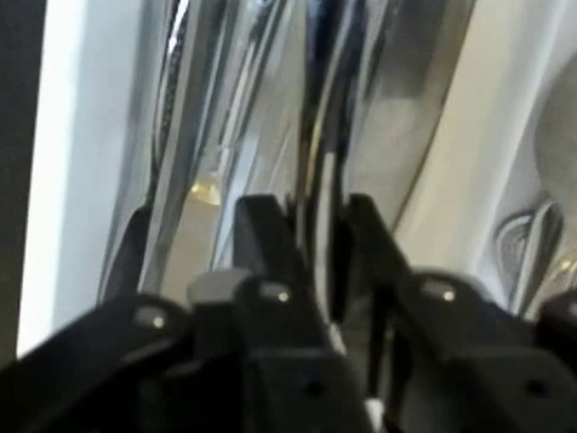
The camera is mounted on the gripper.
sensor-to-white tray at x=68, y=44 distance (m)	0.183
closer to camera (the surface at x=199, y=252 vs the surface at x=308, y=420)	surface at x=308, y=420
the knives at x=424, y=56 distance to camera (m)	0.215
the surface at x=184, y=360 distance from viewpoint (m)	0.120
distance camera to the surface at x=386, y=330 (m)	0.138
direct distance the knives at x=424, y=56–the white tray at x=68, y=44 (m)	0.084
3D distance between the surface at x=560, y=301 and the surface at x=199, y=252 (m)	0.119
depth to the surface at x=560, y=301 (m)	0.132
